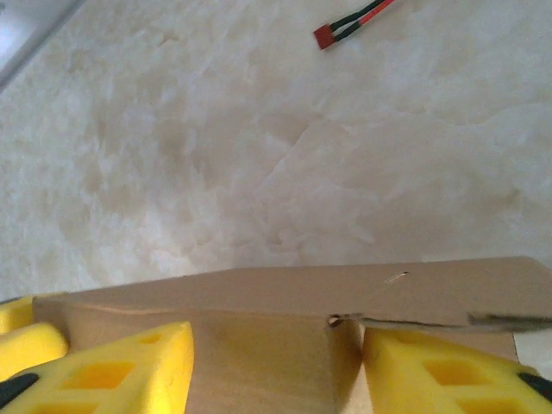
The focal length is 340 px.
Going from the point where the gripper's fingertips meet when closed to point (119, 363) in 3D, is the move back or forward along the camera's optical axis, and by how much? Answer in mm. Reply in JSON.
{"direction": "back", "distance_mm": 23}

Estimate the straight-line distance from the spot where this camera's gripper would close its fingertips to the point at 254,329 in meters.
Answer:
0.012

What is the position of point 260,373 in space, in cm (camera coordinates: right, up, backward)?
(-0.4, -4.0, -8.4)

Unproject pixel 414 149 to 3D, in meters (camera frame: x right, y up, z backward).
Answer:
(0.086, 0.038, -0.211)

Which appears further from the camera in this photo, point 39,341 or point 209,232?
point 209,232

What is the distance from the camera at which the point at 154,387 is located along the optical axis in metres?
0.067

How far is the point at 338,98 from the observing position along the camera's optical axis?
0.236 meters

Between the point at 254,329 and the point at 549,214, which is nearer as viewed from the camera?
the point at 254,329

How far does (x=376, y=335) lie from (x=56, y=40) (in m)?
0.514

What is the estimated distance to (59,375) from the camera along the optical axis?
0.064m

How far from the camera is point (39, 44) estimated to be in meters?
0.456

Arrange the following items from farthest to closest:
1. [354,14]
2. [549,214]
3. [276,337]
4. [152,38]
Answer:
1. [152,38]
2. [354,14]
3. [549,214]
4. [276,337]

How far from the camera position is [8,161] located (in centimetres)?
49.4

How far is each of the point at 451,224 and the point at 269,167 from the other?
13.4cm

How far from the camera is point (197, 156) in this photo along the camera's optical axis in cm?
30.4

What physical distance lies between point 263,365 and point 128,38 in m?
0.375

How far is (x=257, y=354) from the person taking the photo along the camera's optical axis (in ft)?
0.276

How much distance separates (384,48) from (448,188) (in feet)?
0.327

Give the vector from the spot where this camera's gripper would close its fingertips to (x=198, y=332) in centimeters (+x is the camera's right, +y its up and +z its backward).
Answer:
(-2.2, 0.1, -0.2)

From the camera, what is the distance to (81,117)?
0.395 meters

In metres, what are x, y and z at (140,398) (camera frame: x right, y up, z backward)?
(-0.024, -0.034, -0.060)

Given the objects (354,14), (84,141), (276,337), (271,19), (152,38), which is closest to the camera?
(276,337)

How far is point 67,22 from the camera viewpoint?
40.8cm

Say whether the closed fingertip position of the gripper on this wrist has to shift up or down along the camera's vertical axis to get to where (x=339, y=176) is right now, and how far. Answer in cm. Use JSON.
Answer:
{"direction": "up", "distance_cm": 5.9}

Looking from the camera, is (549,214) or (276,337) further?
(549,214)

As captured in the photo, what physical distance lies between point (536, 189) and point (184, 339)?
194 millimetres
